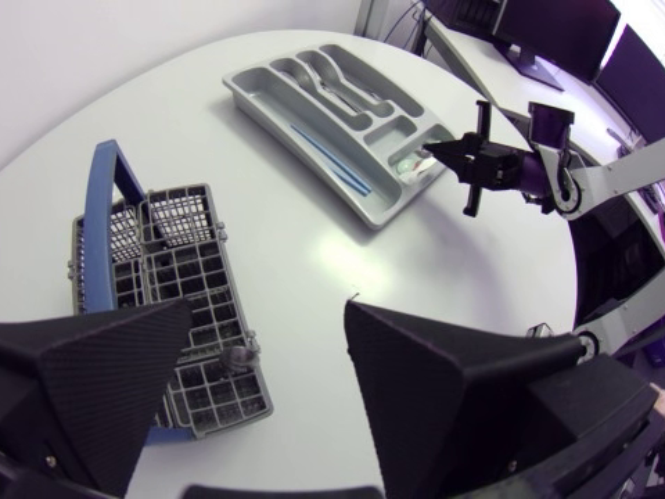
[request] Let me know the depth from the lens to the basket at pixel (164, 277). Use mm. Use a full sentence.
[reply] Measured from the camera, the basket at pixel (164, 277) is 236 mm away.
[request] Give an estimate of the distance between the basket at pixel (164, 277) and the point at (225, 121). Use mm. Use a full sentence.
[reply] Measured in 3D, the distance from the basket at pixel (164, 277) to the point at (225, 121) is 346 mm.
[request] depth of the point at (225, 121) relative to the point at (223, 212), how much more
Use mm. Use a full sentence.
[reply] Along the optical axis, the point at (225, 121) is offset behind the point at (223, 212) by 76 mm.
